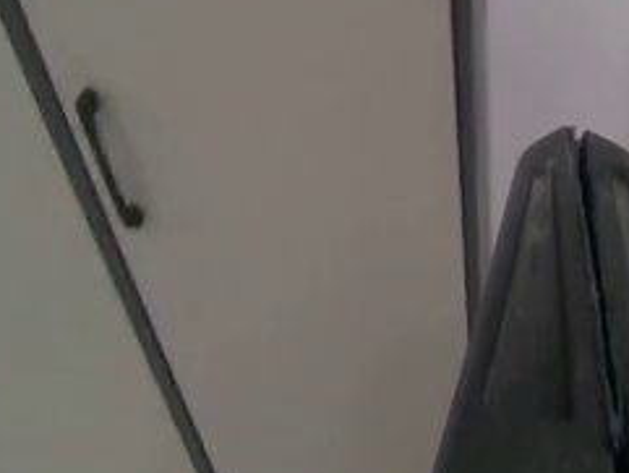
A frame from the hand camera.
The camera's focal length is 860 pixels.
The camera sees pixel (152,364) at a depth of 70.8 centimeters.
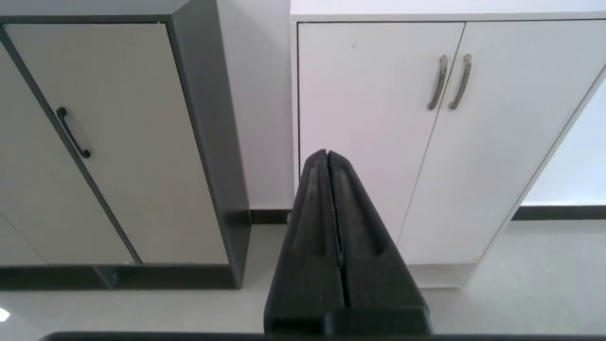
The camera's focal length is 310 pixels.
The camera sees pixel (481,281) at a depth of 95.8 centimeters.
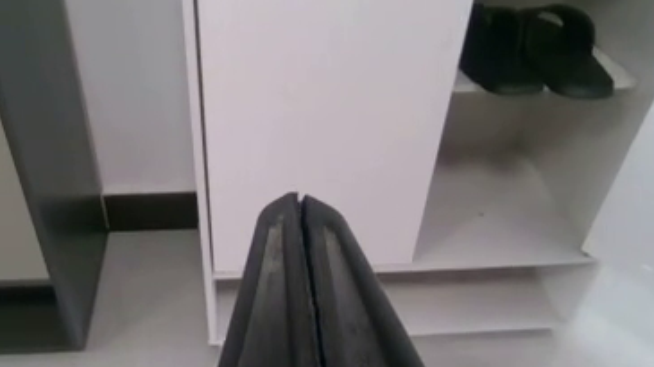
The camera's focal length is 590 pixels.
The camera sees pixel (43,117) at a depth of 62.7 centimeters.
